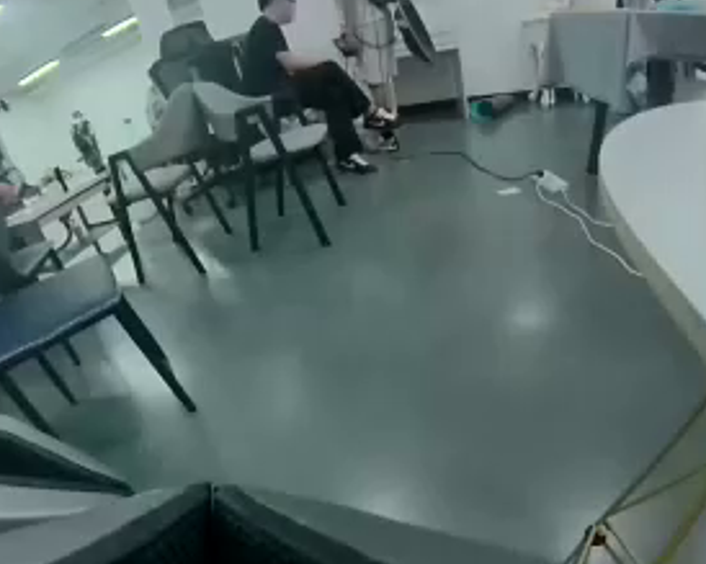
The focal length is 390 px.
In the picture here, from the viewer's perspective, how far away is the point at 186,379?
3.832 feet

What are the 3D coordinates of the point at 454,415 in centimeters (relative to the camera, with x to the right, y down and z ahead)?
(25.5, 31.7, 95.9)

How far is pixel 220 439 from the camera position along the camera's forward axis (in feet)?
3.116

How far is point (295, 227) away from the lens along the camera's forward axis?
208.9 cm

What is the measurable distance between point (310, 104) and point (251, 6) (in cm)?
220.7

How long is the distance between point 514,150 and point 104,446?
2.828m

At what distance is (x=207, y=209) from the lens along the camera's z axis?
8.752 ft

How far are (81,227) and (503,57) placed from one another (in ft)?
14.103

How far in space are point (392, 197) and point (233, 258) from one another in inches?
37.58

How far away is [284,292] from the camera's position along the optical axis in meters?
1.548

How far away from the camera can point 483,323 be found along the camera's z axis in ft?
4.063

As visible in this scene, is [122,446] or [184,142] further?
[184,142]

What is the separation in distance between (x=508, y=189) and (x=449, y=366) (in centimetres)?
132.3

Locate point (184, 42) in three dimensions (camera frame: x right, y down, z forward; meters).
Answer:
(-0.952, -1.540, 2.071)

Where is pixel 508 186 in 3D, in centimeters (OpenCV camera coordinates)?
(83.3, -48.9, 211.4)

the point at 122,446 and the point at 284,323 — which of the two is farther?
the point at 284,323

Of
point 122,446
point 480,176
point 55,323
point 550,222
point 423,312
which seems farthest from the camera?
point 480,176

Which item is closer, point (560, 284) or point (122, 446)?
point (122, 446)

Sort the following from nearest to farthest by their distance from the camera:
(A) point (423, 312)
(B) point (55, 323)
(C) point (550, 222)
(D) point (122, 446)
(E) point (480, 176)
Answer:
(B) point (55, 323) → (D) point (122, 446) → (A) point (423, 312) → (C) point (550, 222) → (E) point (480, 176)

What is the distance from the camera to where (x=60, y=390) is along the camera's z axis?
3.649 feet

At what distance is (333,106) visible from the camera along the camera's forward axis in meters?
2.488

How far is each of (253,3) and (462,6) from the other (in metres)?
2.106

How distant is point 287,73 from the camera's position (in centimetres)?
243.6
